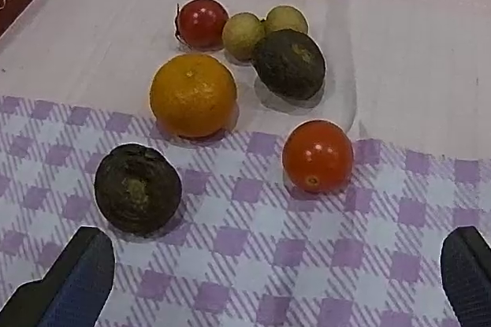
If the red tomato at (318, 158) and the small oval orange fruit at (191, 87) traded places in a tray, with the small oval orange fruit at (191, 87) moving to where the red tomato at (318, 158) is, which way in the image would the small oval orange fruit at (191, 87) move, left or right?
right
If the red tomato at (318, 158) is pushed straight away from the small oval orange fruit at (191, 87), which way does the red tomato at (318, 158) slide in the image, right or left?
right
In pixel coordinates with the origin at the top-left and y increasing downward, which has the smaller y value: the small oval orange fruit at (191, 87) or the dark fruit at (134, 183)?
the small oval orange fruit
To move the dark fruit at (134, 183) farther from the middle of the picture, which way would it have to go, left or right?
left
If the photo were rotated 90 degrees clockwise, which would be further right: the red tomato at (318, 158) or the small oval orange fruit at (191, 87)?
the small oval orange fruit
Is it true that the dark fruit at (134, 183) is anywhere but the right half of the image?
yes
